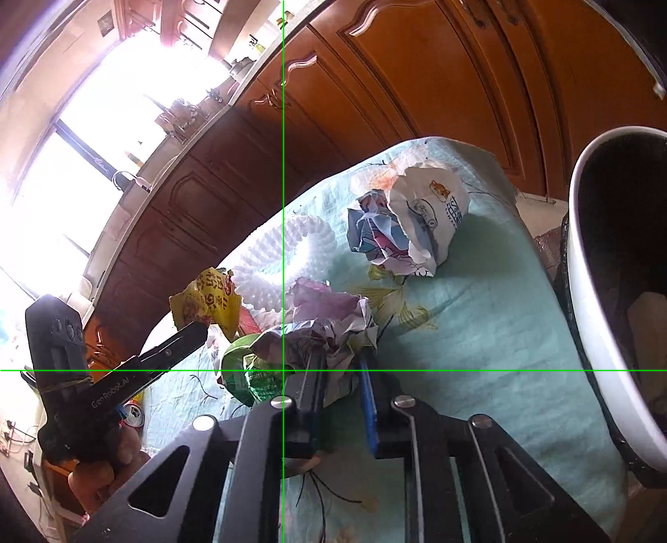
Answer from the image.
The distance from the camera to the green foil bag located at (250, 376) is 123 mm.
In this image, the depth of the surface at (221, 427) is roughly 70 mm.
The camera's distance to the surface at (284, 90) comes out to 763 mm.
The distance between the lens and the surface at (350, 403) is 127 mm.
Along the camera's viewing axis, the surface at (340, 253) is 198 mm out.
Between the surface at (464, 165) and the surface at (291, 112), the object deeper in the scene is the surface at (291, 112).
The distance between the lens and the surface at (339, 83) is 606 mm.
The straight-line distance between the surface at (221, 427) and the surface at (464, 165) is 225 mm.
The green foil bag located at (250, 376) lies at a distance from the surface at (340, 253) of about 114 mm.
